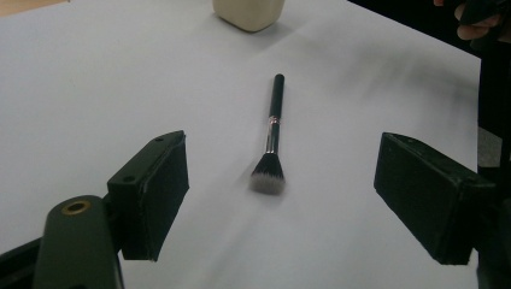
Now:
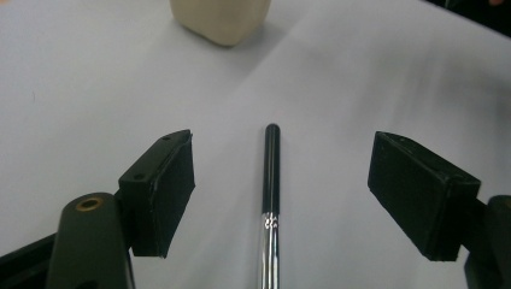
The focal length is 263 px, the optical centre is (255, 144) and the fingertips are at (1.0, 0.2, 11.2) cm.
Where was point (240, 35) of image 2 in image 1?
[260, 23]
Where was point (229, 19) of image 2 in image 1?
[254, 9]
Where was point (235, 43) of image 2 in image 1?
[257, 30]
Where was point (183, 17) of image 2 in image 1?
[220, 9]
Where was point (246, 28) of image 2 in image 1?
[265, 18]
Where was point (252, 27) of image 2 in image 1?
[269, 19]
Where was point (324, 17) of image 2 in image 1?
[323, 25]
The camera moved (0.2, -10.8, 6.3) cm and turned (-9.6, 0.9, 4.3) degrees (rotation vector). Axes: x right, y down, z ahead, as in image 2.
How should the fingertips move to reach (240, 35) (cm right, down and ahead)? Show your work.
Match in image 1: (260, 23)
Lens distortion: small
With the camera's turn undone = (260, 23) rotated by (9.6, -0.9, -4.3) degrees = (244, -35)
Disparity in y = -35 − 35 = -70 px
Pixels from centre = -35 − 144 = -179 px
Depth = (focal length × move down − pixels from centre × move ahead) / disparity = (263 × (-10.8) − (-179) × 6.3) / (-70) = (-2840.4 − (-1127.7)) / (-70) = -1712.7 / (-70) = 24.5 cm
Right of the camera = (x − centre x) × depth / focal length = (240 − 255) × 24.5 / 263 = -1.4 cm
Down from the camera = (y − centre y) × depth / focal length = (35 − 144) × 24.5 / 263 = -10.2 cm
From the fingertips = (right, down, depth) − fingertips = (-1.4, -10.2, 24.5) − (1.0, 0.2, 11.2) = (-2.4, -10.4, 13.3) cm
Is that point where the fingertips would close? no
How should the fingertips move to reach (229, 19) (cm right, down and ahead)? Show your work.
Match in image 1: (254, 9)
Lens distortion: small
With the camera's turn undone = (254, 9) rotated by (9.6, -0.9, -4.3) degrees = (236, -52)
Disparity in y = -52 − 19 = -71 px
Pixels from centre = -52 − 144 = -196 px
Depth = (focal length × move down − pixels from centre × move ahead) / disparity = (263 × (-10.8) − (-196) × 6.3) / (-71) = (-2840.4 − (-1234.8)) / (-71) = -1605.6 / (-71) = 22.6 cm
Right of the camera = (x − centre x) × depth / focal length = (229 − 255) × 22.6 / 263 = -2.2 cm
Down from the camera = (y − centre y) × depth / focal length = (19 − 144) × 22.6 / 263 = -10.7 cm
From the fingertips = (right, down, depth) − fingertips = (-2.2, -10.7, 22.6) − (1.0, 0.2, 11.2) = (-3.2, -10.9, 11.4) cm
Is that point where the fingertips would close? no
